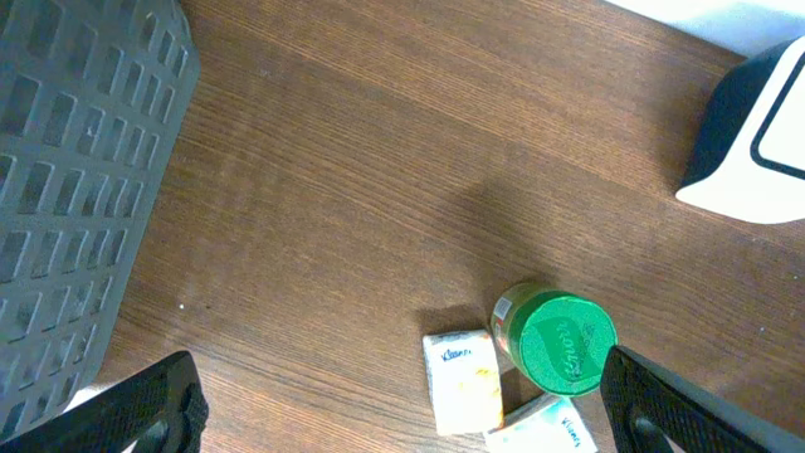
How far must you still advance to be level with the dark grey basket at (98,57)?
A) 164 millimetres
B) 114 millimetres
Answer: A)
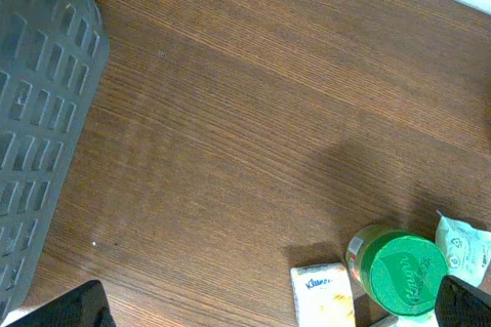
How far must you still advance to be level with the dark grey basket at (29,45)?
A) 80 millimetres
B) 118 millimetres
C) 173 millimetres
Answer: C)
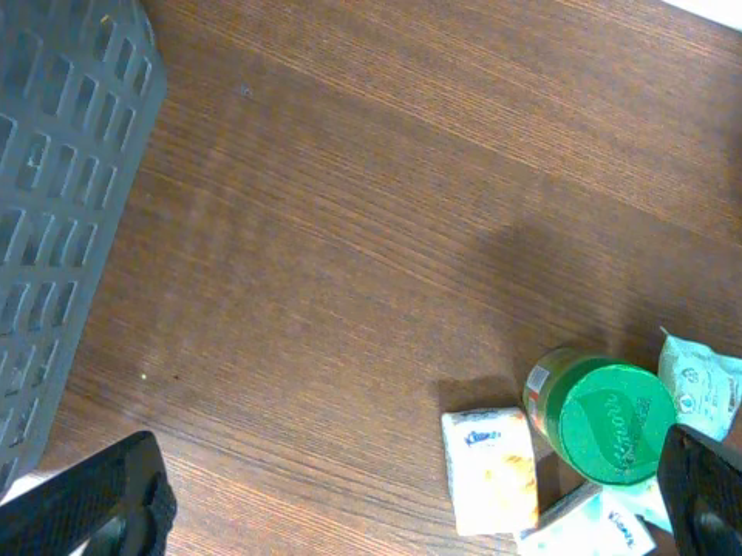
How far must you still advance to be level with the dark grey basket at (45,82)?
A) 172 millimetres
B) 279 millimetres
Answer: A)
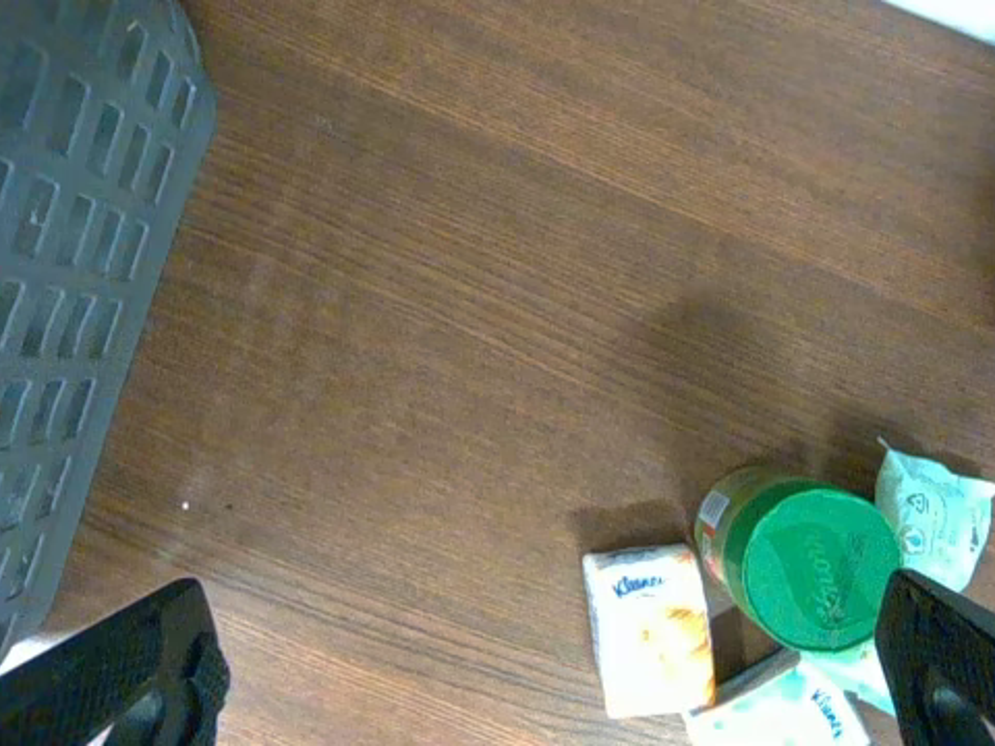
How far must you still advance to be level with the dark grey basket at (48,94)?
A) 241 millimetres
B) 164 millimetres
Answer: B)
